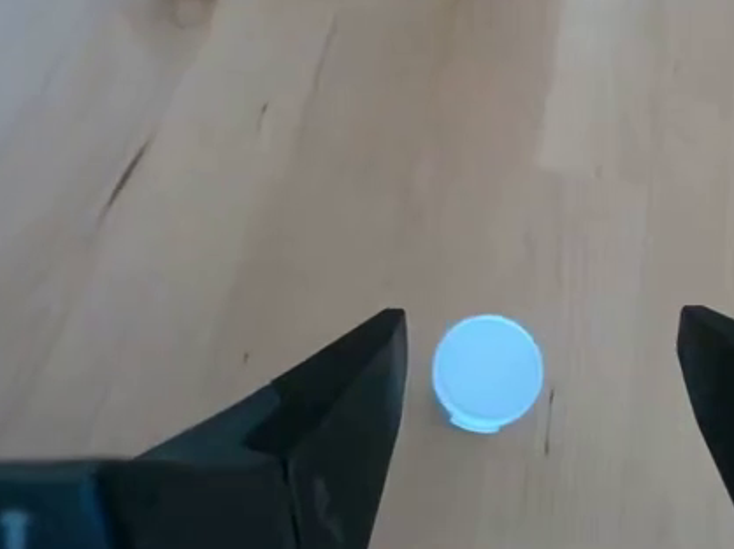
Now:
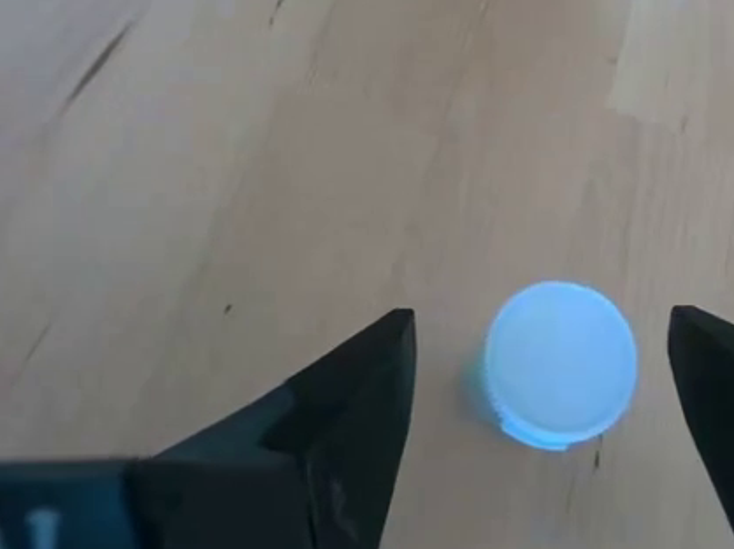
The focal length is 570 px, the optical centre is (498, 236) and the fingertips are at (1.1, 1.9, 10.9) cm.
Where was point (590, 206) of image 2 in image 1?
[527, 247]
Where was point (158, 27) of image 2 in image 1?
[172, 136]
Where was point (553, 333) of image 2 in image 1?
[482, 353]
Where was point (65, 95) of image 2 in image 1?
[106, 199]
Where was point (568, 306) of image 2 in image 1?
[491, 334]
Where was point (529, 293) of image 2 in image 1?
[460, 328]
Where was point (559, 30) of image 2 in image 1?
[493, 106]
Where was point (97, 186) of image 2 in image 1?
[139, 265]
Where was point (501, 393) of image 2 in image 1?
[448, 397]
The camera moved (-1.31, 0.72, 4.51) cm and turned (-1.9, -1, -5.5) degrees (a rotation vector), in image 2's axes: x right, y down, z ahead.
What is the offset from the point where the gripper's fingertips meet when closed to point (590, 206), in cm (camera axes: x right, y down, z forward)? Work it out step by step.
Match in image 1: (527, 247)
Lens distortion: small
Without the rotation = (527, 247) rotated by (1.9, 1, 5.5) degrees = (537, 231)
Shift in x = 537 − 590 = -53 px
Pixels from centre = 537 − 498 = 39 px
Depth = (focal length × move right − pixels from centre × move ahead) / shift = (570 × (-1.31) − 39 × 4.51) / (-53) = (-746.7 − 175.89) / (-53) = -922.59 / (-53) = 17.4 cm
Right of the camera = (x − centre x) × depth / focal length = (590 − 498) × 17.4 / 570 = 2.8 cm
Down from the camera = (y − centre y) × depth / focal length = (206 − 236) × 17.4 / 570 = -0.9 cm
Offset = (right, down, depth) − fingertips = (2.8, -0.9, 17.4) − (1.1, 1.9, 10.9) = (1.7, -2.8, 6.5) cm
Would closing now pinch that exact spot? no
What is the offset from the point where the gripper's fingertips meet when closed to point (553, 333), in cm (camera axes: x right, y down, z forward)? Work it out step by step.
Match in image 1: (482, 353)
Lens distortion: small
Without the rotation = (482, 353) rotated by (1.9, 1, 5.5) degrees = (482, 332)
Shift in x = 482 − 553 = -71 px
Pixels from centre = 482 − 498 = -16 px
Depth = (focal length × move right − pixels from centre × move ahead) / shift = (570 × (-1.31) − (-16) × 4.51) / (-71) = (-746.7 − (-72.16)) / (-71) = -674.54 / (-71) = 9.5 cm
Right of the camera = (x − centre x) × depth / focal length = (553 − 498) × 9.5 / 570 = 0.9 cm
Down from the camera = (y − centre y) × depth / focal length = (333 − 236) × 9.5 / 570 = 1.6 cm
Offset = (right, down, depth) − fingertips = (0.9, 1.6, 9.5) − (1.1, 1.9, 10.9) = (-0.2, -0.3, -1.4) cm
Would closing now pinch that exact spot? yes
